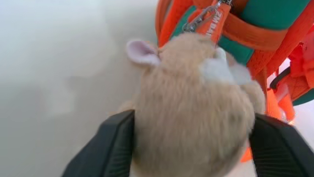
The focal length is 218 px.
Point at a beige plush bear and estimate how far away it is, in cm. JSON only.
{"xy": [192, 130], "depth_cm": 8.1}
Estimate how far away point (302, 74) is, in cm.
22.2
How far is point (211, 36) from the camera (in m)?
0.109
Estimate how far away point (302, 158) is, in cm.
6.5
